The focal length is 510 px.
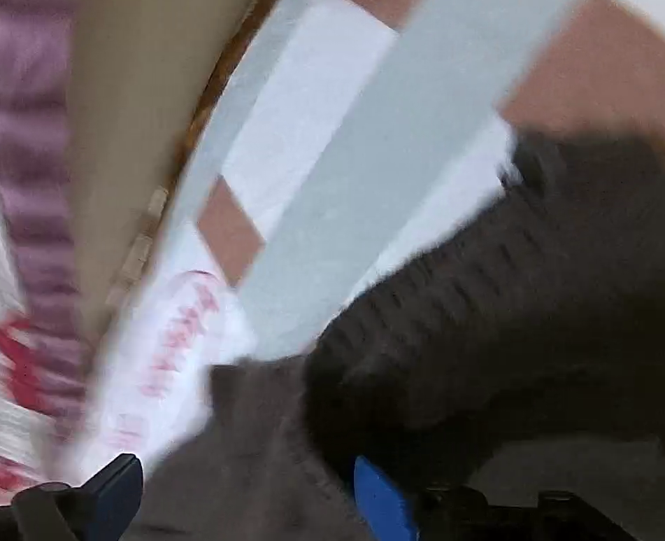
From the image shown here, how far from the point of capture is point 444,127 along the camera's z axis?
198 mm

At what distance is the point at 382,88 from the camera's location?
0.22m

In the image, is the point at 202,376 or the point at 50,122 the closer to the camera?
the point at 50,122

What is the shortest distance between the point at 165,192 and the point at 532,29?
28.4cm

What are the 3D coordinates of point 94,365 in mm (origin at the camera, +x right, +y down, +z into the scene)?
(-236, 92, 479)

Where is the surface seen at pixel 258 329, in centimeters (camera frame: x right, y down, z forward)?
(-4.1, 3.3, 29.0)

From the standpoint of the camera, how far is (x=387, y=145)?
22.0cm

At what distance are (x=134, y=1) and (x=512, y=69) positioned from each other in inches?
7.77

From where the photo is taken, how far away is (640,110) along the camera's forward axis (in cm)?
14.0

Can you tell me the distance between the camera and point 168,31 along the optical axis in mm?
273

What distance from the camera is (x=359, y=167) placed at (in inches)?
9.11

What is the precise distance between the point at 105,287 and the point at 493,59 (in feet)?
1.15

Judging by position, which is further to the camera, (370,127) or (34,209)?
(34,209)

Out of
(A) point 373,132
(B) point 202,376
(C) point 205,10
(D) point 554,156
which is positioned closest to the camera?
(D) point 554,156

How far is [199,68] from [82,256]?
17.1 cm

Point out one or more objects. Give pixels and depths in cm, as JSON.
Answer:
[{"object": "white sheet", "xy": [169, 364], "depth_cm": 37.3}]

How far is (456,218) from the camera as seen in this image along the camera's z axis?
0.636 feet

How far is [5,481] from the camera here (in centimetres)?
58.0
